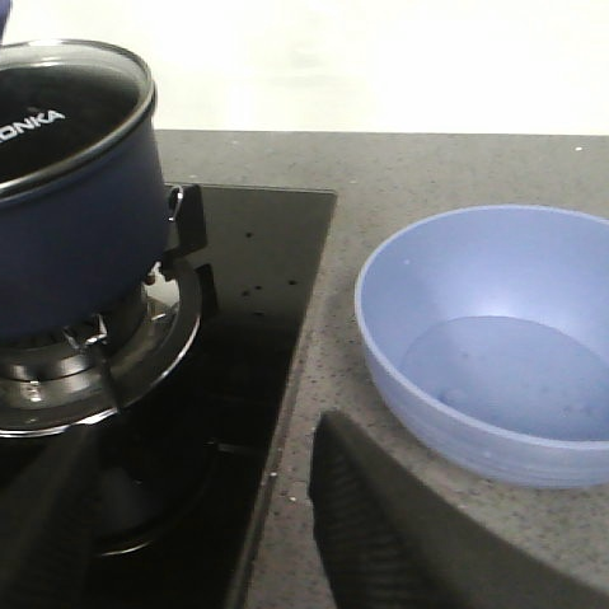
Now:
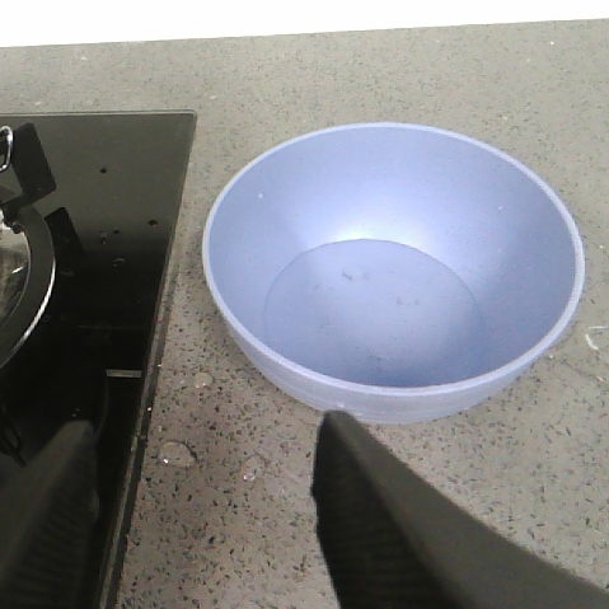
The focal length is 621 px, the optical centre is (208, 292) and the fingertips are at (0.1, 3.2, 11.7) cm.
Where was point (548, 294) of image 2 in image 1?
out of view
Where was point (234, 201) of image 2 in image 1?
[384, 262]
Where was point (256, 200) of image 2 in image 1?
[403, 265]
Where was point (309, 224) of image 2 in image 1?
[452, 295]
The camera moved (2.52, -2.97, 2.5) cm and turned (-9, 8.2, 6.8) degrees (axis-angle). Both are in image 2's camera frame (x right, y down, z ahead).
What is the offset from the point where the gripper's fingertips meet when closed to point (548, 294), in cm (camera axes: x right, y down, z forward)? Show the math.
Match in image 1: out of view, so can't triangulate
Estimated depth ~ 24.2 cm
Right of the camera ~ 13.1 cm
Down from the camera ~ 0.1 cm
Offset = (right, down, depth) - fingertips = (13.1, 0.1, 24.2) - (0.1, 3.2, 11.7) = (13.0, -3.1, 12.5) cm
Between the fingers? no
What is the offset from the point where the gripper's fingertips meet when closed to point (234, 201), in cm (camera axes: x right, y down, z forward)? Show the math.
Match in image 1: (384, 262)
Lens distortion: small
With the camera's turn undone = (384, 262) rotated by (9, -8.2, -6.8) degrees = (283, 150)
Shift in y = 150 - 201 = -51 px
Pixels from centre = 150 - 292 = -142 px
Depth = (focal length * move down - pixels from centre * move ahead) / shift = (621 * (-2.97) - (-142) * 2.5) / (-51) = (-1844.37 - (-355)) / (-51) = -1489.37 / (-51) = 29.2 cm
Right of the camera = (x - centre x) * depth / focal length = (234 - 208) * 29.2 / 621 = 1.2 cm
Down from the camera = (y - centre y) * depth / focal length = (201 - 292) * 29.2 / 621 = -4.3 cm
Offset = (right, down, depth) - fingertips = (1.2, -4.3, 29.2) - (0.1, 3.2, 11.7) = (1.1, -7.5, 17.5) cm
Between the fingers? no
